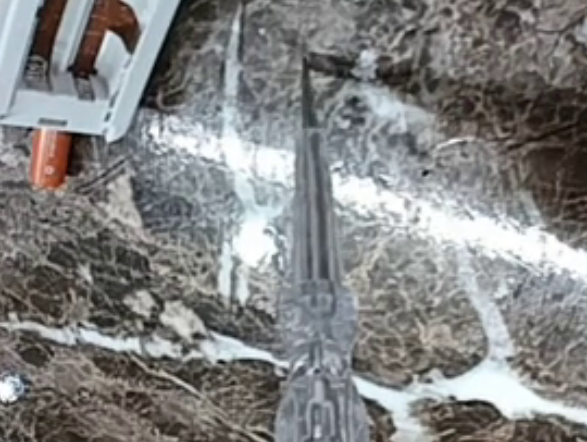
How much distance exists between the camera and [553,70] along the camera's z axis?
0.130 metres

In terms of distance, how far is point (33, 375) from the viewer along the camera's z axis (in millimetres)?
241

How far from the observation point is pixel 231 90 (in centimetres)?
16.4

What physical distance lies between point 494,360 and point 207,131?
83 millimetres

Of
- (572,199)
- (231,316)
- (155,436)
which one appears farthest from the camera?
(155,436)

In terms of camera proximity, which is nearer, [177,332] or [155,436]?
[177,332]

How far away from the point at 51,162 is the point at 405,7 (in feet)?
0.332

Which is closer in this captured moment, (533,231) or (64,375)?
(533,231)

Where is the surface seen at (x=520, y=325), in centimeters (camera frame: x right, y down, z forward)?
(4.7, 2.3, 15.1)

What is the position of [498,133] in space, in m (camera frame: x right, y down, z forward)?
(0.039, -0.016, 0.139)

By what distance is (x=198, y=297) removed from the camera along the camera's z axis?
0.625 feet

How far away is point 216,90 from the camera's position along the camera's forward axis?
0.166 metres

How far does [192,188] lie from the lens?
17.9cm

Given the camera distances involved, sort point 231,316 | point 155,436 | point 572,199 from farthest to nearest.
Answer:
point 155,436 → point 231,316 → point 572,199

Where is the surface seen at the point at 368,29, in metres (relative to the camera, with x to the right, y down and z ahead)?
(0.015, -0.038, 0.143)

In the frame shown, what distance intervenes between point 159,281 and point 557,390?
0.340 ft

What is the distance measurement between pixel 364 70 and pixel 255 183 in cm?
3.9

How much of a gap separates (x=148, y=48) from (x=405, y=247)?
0.069 m

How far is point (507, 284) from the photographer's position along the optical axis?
149mm

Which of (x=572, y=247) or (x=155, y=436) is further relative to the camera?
(x=155, y=436)

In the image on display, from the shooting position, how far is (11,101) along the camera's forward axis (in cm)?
15.0

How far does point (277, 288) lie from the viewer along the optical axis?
0.582 ft
